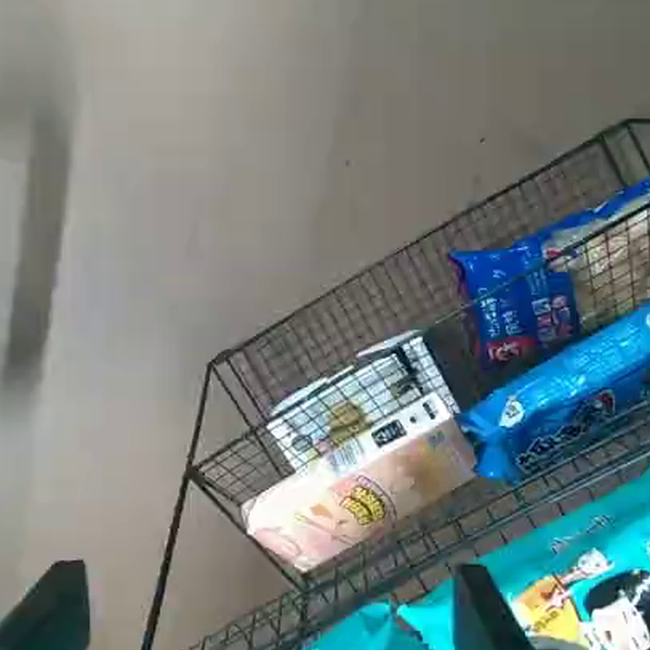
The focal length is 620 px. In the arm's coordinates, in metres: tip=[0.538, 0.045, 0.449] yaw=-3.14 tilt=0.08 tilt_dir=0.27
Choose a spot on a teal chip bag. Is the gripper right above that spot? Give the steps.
Teal chip bag: pixel (647, 564)
Going straight down, the gripper lands at: (337, 345)
Error right in the image ≈ 0.122 m
Error up in the image ≈ -0.030 m
Image right, in the arm's axes = (cos(yaw), sin(yaw)) = (cos(-3.14), sin(-3.14)) = (-1.000, -0.002)
Image up, in the arm's axes = (-sin(yaw), cos(yaw)) = (0.002, -1.000)
Move = error right × image right + error up × image up = 0.122 × (-1.000, -0.002) + (-0.030) × (0.002, -1.000) = (-0.122, 0.030) m
Target = tip + move = (0.538, 0.045) + (-0.122, 0.030) = (0.416, 0.075) m
Length of the move = √((-0.122)² + 0.030²) = 0.126 m
Lined up (within 0.02 m)? 0.126 ≥ 0.02, so no
